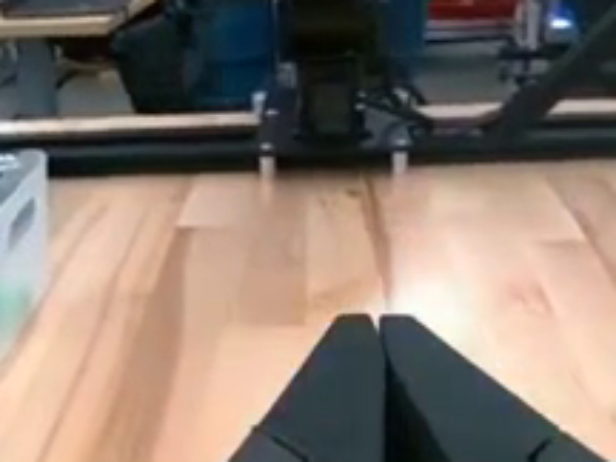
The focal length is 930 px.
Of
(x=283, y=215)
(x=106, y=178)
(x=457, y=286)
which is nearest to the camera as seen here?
(x=457, y=286)

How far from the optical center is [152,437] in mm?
418

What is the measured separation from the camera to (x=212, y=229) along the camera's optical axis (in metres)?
0.645

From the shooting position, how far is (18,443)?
16.52 inches

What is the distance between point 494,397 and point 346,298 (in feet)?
1.509

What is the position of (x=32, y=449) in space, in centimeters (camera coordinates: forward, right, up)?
(41.5, -12.4, -9.8)

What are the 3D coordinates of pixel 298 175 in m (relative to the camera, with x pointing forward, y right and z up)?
(0.749, -0.009, 0.045)

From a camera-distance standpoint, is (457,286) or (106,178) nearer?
(457,286)

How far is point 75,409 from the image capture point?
0.443m

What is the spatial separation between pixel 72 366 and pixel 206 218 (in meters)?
0.210

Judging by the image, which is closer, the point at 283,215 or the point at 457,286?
the point at 457,286

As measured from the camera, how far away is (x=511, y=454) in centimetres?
7.1

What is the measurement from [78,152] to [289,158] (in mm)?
179

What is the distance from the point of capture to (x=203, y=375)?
0.467 metres

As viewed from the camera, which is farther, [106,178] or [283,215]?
[106,178]

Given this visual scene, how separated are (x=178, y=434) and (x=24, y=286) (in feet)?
0.470

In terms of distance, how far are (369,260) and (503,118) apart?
0.231 metres

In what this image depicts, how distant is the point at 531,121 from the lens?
751 millimetres

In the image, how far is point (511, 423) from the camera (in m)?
0.078

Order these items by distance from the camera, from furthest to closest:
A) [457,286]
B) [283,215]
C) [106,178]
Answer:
1. [106,178]
2. [283,215]
3. [457,286]

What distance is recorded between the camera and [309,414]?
7.9cm

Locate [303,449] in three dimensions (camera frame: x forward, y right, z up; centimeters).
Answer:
(7.2, 0.0, -1.7)

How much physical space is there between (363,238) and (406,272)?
6.3cm
